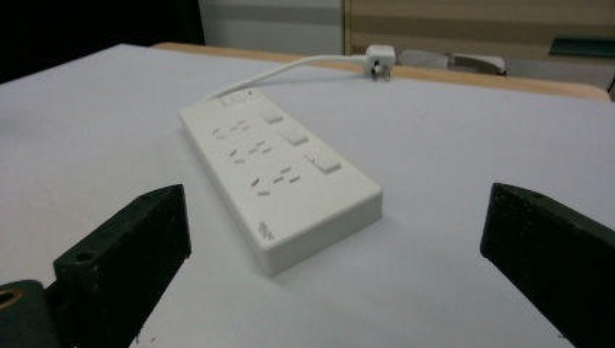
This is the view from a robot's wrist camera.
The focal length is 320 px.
- In this picture, how far from the camera is the point at (469, 309)? Roughly is fine.
- 6 inches
- Can you tell how far the point at (231, 21) is from the camera? Roughly is fine.
- 68 inches
- Of the point at (102, 163) and the point at (446, 73), which one is farther from the camera?
- the point at (446, 73)
- How far into the scene is the point at (383, 126), counting from the camera? Roughly is fine.
- 12 inches
- What is the distance between the camera and the point at (83, 50)? Roughly is fine.
- 45 inches
- the point at (226, 318) further than 3 inches from cam
(Y/N)
- Y
- What's the spatial distance between the point at (226, 318) and the point at (102, 163)? Roughly is fine.
- 9 inches
